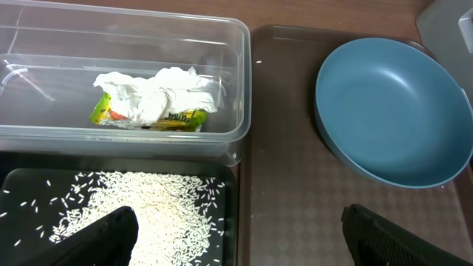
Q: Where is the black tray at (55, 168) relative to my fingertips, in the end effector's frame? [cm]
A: It's 20.9 cm left, 8.4 cm down and 15.4 cm forward in the gripper's frame.
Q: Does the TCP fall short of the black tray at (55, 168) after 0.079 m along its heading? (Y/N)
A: Y
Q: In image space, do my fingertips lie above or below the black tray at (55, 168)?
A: The fingertips appear below the black tray at (55, 168) in the photo.
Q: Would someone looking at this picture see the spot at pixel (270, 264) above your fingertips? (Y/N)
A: N.
